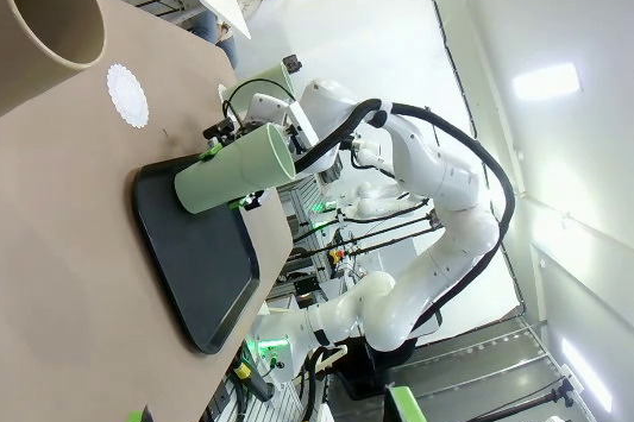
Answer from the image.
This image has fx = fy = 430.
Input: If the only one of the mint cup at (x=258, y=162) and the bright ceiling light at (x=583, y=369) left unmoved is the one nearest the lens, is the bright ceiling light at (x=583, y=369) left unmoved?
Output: no
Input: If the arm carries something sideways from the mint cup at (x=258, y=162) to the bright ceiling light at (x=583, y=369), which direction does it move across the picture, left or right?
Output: right
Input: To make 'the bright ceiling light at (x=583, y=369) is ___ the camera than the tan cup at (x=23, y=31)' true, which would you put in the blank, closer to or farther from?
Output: farther from
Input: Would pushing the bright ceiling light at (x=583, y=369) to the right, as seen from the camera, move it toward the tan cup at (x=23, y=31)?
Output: no
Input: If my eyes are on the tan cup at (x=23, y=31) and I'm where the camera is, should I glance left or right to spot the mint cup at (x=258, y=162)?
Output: right
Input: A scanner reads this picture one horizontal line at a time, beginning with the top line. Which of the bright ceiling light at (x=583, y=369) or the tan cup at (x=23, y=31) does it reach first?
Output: the tan cup
